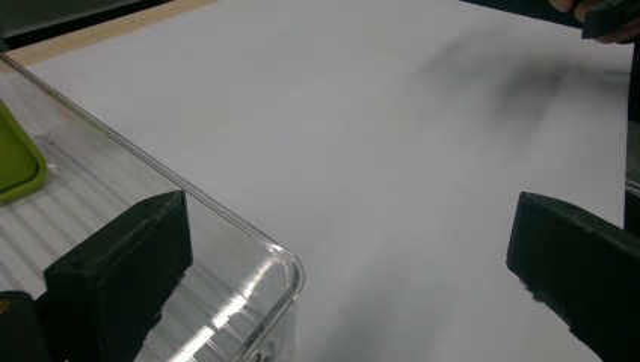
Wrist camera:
Which object, the spot at (501, 303) or the spot at (263, 162), has more distance to the camera? Tell me briefly.
The spot at (263, 162) is deeper.
Using depth, how far is the green case near (17, 159) from the spot at (212, 306)? Tell me briefly.
My estimate is 16.0 cm.
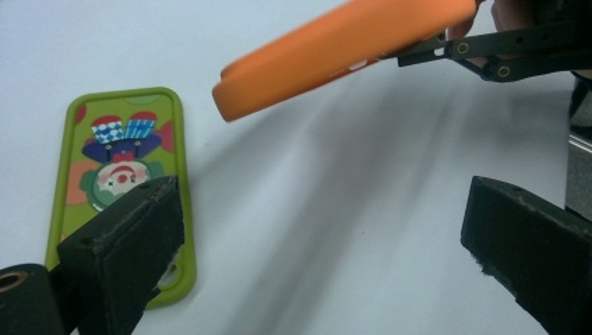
Which object, the spot at (589, 187) or the spot at (37, 224), has more distance to the camera? Tell me briefly.
The spot at (589, 187) is deeper.
Using depth, how far is the spot at (240, 120) from the spot at (173, 270)? Tell me briefly.
My estimate is 11.8 cm.
